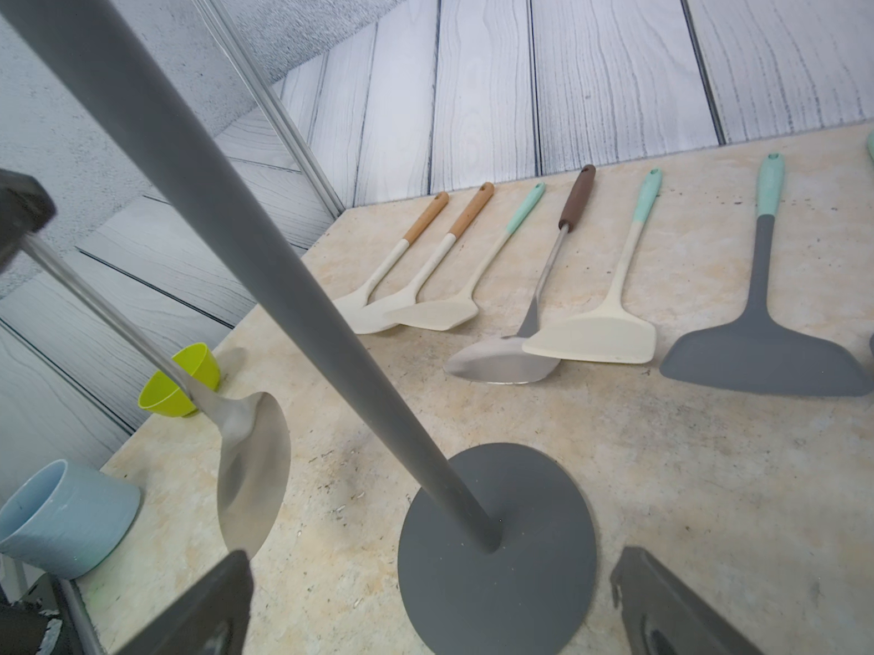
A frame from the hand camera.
Before grasping the pole located at (74, 27), what lateral and vertical alignment move is needed?
Answer:
Left 78 mm / up 108 mm
Ignoring left-right and up-down, how far ahead of the fingers along the approach axis is the pole located at (74, 27)?
Answer:
Roughly 35 mm
